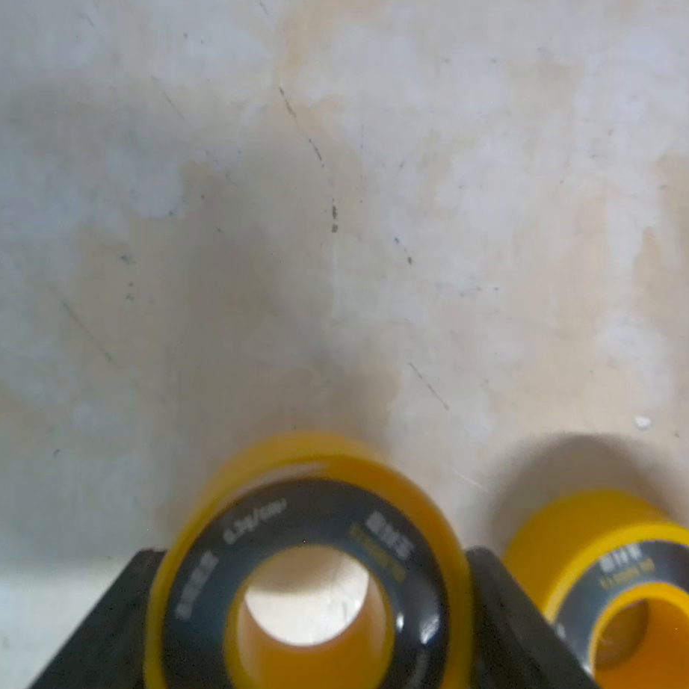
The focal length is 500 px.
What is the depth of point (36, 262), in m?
0.115
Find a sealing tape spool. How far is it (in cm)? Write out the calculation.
Location: (302, 490)
Endpoints: (153, 584), (470, 584)
Size in pixels = 470 - 153 = 317 px
True size ≈ 4.6 cm
Distance = focal length · true size / size in pixels = 500 · 4.6 / 317 = 7.3 cm
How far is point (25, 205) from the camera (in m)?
0.115
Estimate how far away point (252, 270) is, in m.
0.118
